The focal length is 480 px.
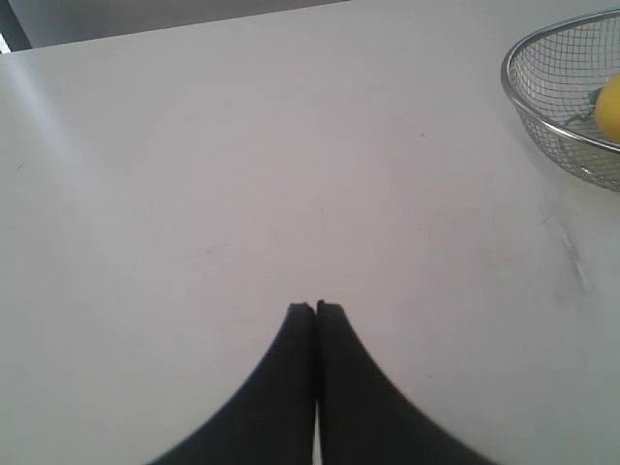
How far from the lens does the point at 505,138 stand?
0.39 m

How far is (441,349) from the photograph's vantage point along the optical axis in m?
0.25

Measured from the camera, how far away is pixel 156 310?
11.52 inches

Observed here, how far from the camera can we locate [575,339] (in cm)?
25.1

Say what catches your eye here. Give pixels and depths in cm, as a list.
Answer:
- basket (542, 116): 29.4 cm

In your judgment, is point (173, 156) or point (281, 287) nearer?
point (281, 287)

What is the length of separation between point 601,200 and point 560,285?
88mm

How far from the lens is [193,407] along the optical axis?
243mm

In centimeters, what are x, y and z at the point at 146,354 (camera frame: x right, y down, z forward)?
(-9.1, 8.0, 27.0)

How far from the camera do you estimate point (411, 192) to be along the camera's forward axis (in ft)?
1.16

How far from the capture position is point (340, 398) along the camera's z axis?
0.249 ft

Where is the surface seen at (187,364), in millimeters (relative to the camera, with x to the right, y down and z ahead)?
(-66, 84, 262)

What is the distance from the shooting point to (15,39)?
890mm

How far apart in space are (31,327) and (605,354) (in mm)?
322

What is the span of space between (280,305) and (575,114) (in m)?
0.29

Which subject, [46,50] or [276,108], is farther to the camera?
[46,50]

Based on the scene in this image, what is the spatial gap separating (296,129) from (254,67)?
0.15 m

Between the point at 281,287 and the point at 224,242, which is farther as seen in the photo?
the point at 224,242
